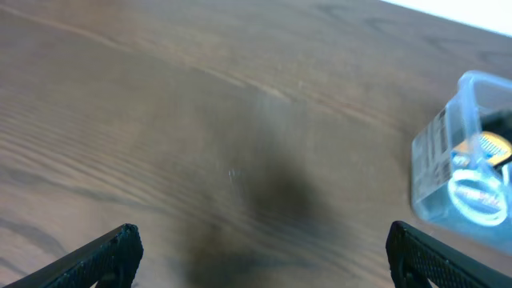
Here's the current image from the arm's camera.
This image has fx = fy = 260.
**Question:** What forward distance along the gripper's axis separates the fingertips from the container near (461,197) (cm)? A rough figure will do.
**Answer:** Still 11 centimeters.

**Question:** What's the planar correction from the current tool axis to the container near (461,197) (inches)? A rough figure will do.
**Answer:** Move 7 inches to the right and 3 inches down.

